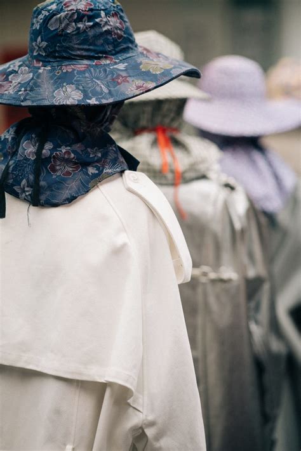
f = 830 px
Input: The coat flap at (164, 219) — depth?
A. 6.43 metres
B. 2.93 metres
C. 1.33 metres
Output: C. 1.33 metres
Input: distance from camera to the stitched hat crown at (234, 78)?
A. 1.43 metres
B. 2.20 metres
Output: B. 2.20 metres
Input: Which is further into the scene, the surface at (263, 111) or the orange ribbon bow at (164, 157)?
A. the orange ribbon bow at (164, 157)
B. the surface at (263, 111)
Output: B. the surface at (263, 111)
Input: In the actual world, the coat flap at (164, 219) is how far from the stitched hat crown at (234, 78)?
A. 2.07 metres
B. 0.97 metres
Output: B. 0.97 metres
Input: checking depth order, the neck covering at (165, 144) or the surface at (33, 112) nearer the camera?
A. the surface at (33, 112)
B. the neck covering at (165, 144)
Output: A. the surface at (33, 112)
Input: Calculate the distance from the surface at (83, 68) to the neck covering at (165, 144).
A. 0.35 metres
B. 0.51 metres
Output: B. 0.51 metres
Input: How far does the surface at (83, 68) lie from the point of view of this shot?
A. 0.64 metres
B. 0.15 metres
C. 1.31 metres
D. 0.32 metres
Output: C. 1.31 metres
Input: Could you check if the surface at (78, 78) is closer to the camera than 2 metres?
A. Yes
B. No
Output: A. Yes
